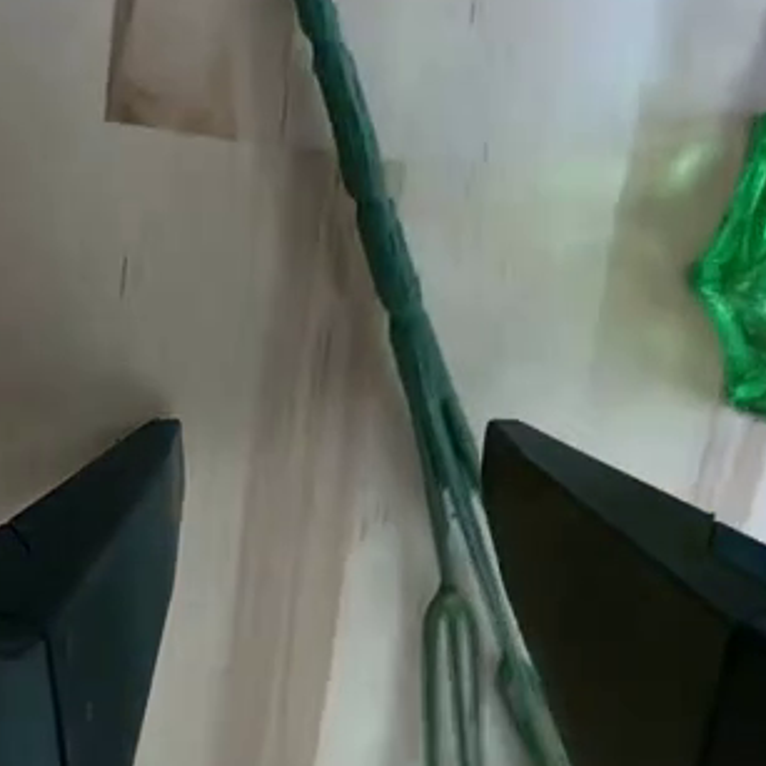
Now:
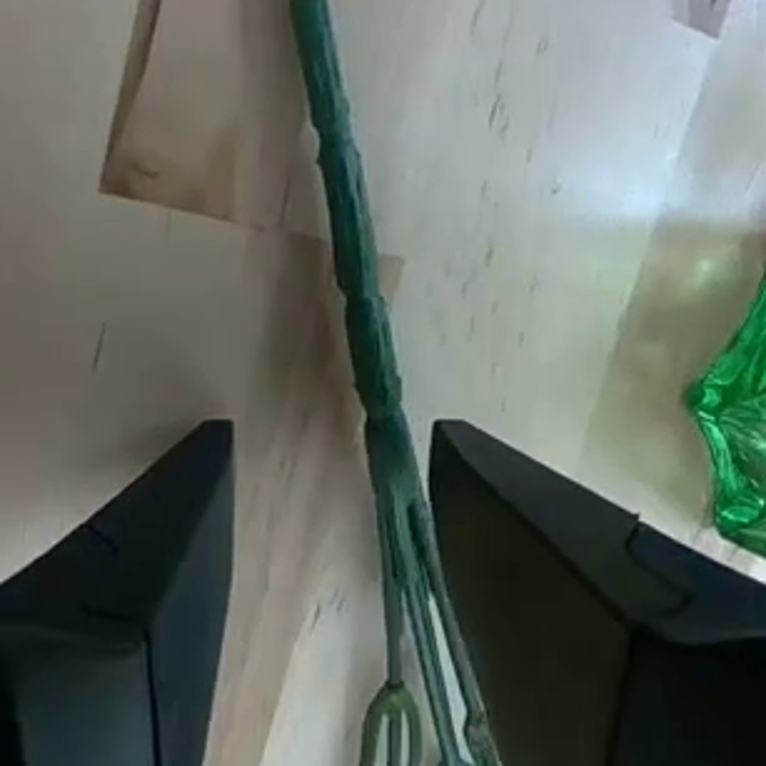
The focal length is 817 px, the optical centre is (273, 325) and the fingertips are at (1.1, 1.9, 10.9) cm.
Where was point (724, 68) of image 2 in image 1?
out of view
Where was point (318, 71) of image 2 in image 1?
out of view
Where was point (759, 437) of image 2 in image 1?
[764, 305]
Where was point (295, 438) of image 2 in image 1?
[321, 354]
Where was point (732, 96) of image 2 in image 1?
out of view
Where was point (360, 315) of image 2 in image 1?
[372, 218]
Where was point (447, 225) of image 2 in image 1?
[441, 127]
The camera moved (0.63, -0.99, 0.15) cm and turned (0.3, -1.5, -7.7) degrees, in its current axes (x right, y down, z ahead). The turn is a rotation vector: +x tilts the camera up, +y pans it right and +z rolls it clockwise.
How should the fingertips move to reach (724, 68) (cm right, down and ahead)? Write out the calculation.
Same point in image 1: out of view, so can't triangulate
Depth by eye: about 12.6 cm
Right of the camera = (x - centre x) * depth / focal length = (724 - 273) * 12.6 / 817 = 7.0 cm
Down from the camera = (y - centre y) * depth / focal length = (68 - 325) * 12.6 / 817 = -4.0 cm
Offset = (right, down, depth) - fingertips = (7.0, -4.0, 12.6) - (1.1, 1.9, 10.9) = (5.9, -5.9, 1.7) cm
Between the fingers? no
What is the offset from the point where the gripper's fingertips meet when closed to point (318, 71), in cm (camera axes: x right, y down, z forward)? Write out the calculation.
Same point in image 1: out of view, so can't triangulate
Depth by eye: about 9.8 cm
Right of the camera = (x - centre x) * depth / focal length = (318 - 273) * 9.8 / 817 = 0.5 cm
Down from the camera = (y - centre y) * depth / focal length = (71 - 325) * 9.8 / 817 = -3.0 cm
Offset = (right, down, depth) - fingertips = (0.5, -3.0, 9.8) - (1.1, 1.9, 10.9) = (-0.6, -4.9, -1.1) cm
Between the fingers? no
